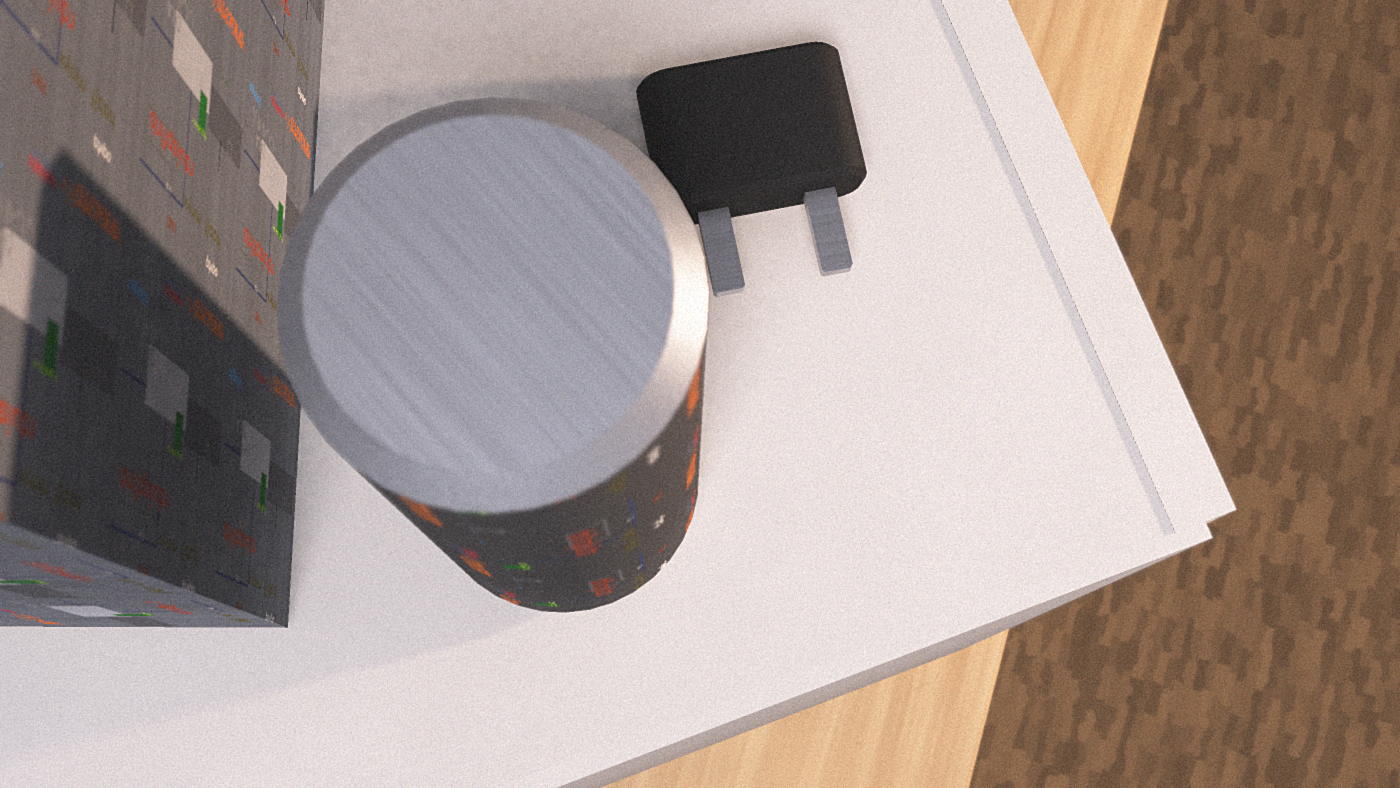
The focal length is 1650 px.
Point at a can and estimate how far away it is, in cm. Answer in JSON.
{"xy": [508, 343], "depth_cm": 19.8}
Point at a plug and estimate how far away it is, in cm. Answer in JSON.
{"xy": [756, 147], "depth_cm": 32.9}
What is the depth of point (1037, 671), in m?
1.470
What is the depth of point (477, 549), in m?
0.235
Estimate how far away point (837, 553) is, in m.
0.327
